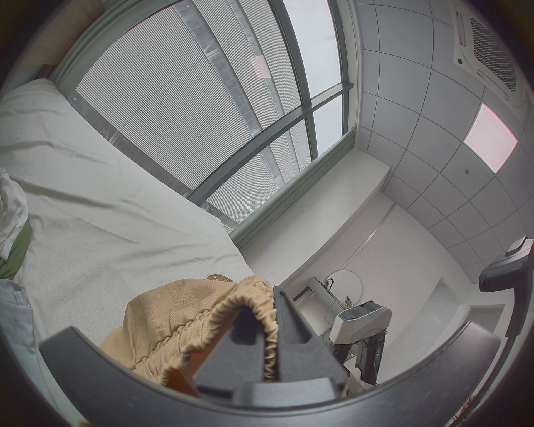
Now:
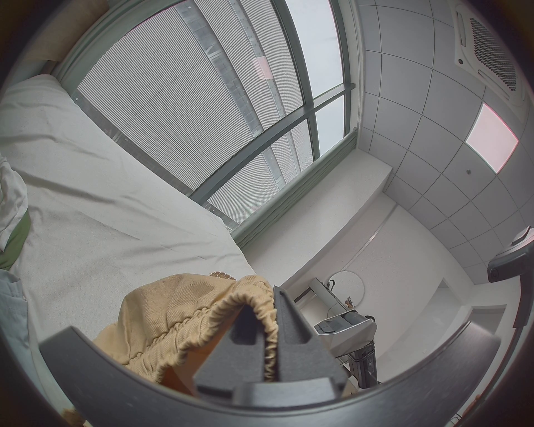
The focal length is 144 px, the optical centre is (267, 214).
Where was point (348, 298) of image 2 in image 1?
[347, 297]
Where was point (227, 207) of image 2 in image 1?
[226, 207]
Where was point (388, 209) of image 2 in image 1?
[386, 208]
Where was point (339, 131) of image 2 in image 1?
[337, 130]
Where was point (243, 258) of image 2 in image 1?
[241, 259]
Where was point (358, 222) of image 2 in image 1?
[356, 221]
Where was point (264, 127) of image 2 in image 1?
[262, 126]
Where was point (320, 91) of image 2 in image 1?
[318, 91]
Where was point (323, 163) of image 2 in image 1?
[321, 162]
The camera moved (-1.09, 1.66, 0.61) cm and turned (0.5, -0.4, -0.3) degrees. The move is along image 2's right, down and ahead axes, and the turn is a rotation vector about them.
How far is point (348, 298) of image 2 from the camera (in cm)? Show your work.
In image 1: (347, 297)
Lens distortion: too large to triangulate
Depth: about 201.9 cm
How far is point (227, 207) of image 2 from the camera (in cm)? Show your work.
In image 1: (226, 207)
Lens distortion: small
Without the rotation = (226, 207) rotated by (-0.5, 0.4, 0.3) degrees = (227, 208)
Parallax in y = 208 - 207 = 1 px, too small to triangulate
Depth: about 162.7 cm
